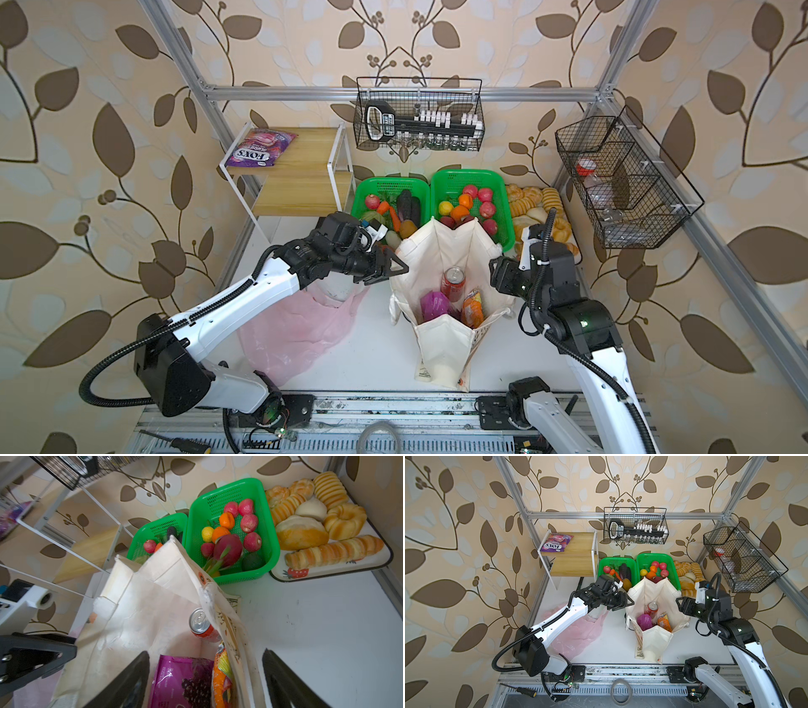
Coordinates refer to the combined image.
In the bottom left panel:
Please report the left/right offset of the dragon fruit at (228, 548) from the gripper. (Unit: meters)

Estimate: 0.068 m right.

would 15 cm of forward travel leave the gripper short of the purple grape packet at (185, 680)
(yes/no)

no

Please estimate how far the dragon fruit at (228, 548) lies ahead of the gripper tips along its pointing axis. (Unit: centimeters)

Approx. 32.8 cm.

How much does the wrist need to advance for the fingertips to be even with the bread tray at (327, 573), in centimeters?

That'd be 26.3 cm.

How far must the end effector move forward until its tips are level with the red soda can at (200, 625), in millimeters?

172 mm or so.

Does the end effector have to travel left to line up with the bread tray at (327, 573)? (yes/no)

no

